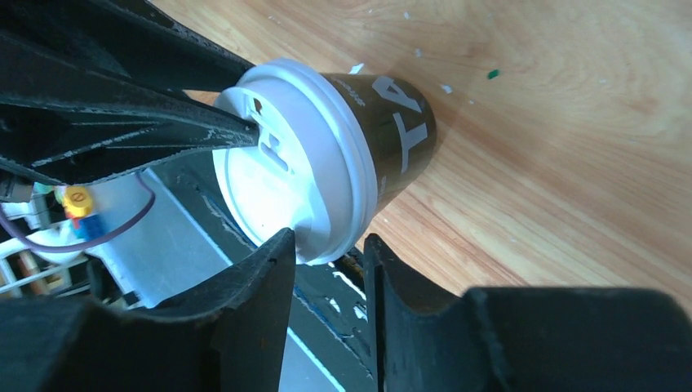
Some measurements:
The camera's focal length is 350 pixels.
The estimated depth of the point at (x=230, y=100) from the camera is 13.7cm.
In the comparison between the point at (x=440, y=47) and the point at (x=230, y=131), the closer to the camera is the point at (x=230, y=131).
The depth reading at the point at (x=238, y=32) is 28.8cm.
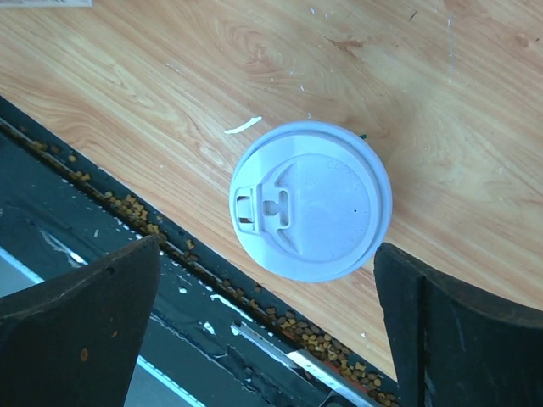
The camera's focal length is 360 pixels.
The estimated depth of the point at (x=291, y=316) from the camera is 34.2cm.
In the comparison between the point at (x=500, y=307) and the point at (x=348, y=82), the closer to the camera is the point at (x=500, y=307).
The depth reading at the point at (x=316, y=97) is 27.5cm.
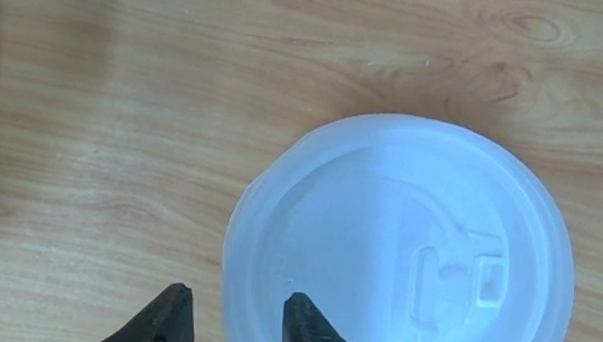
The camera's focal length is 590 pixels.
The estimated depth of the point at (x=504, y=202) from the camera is 16.1cm.
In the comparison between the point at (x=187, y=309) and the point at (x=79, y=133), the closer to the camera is the point at (x=187, y=309).
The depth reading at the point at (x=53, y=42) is 18.1cm.
